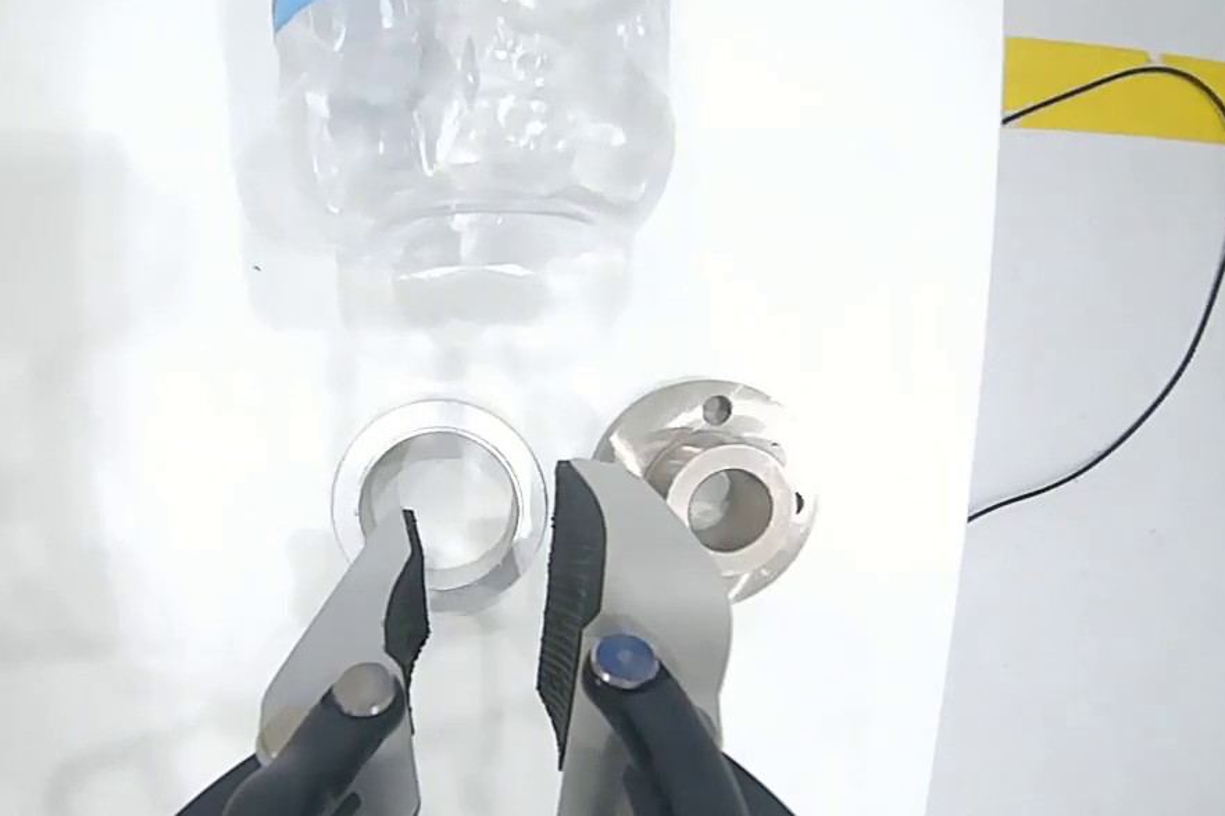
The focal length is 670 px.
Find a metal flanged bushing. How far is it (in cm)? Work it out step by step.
Pixel: (721, 450)
Opposite edges: (651, 393), (801, 549)
Size in the image = √((801 − 651)² + (549 − 393)²) = 216 px
Real size ≈ 5.2 cm
Distance = focal length × real size / size in the image = 670 × 5.2 / 216 = 16.1 cm
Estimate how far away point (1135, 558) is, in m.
0.778
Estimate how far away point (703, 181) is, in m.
0.157
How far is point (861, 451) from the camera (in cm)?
17.1
